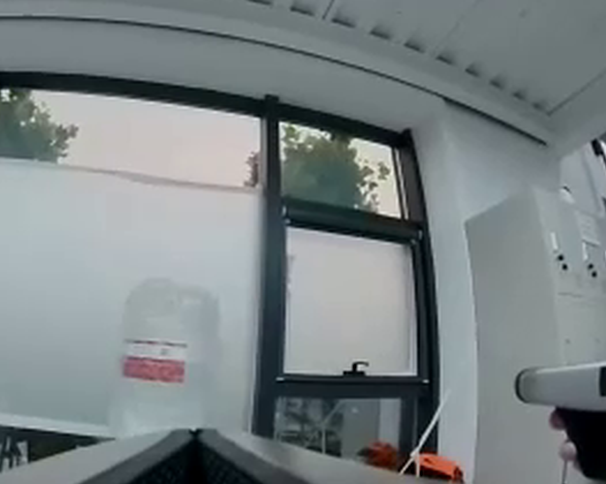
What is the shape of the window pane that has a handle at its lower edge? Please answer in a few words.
Roughly rectangular

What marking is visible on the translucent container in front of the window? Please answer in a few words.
A red and white label

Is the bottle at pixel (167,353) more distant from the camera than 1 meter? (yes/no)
No.

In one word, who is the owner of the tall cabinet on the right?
Unknown

